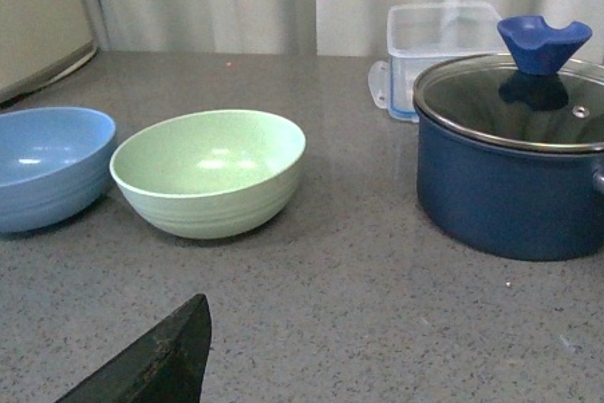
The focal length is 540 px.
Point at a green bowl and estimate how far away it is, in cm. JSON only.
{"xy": [206, 176], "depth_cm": 43.3}
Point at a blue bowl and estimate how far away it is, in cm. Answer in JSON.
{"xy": [24, 190], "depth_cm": 34.6}
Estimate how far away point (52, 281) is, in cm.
34.6
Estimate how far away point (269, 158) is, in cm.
43.3
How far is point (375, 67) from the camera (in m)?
0.692
